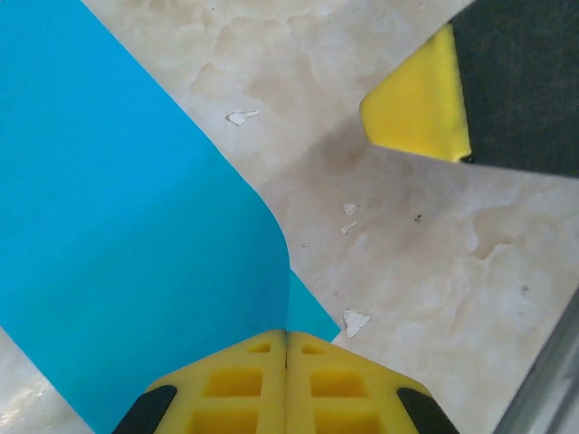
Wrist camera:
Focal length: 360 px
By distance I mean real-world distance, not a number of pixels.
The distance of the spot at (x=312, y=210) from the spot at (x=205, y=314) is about 72 millimeters.
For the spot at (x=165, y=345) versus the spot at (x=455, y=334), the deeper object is the spot at (x=455, y=334).
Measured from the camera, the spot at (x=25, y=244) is 134 millimeters away.
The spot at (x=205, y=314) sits 150 millimeters from the camera.
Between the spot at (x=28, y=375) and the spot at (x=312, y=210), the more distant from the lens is the spot at (x=312, y=210).
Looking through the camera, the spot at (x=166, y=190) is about 153 millimeters away.
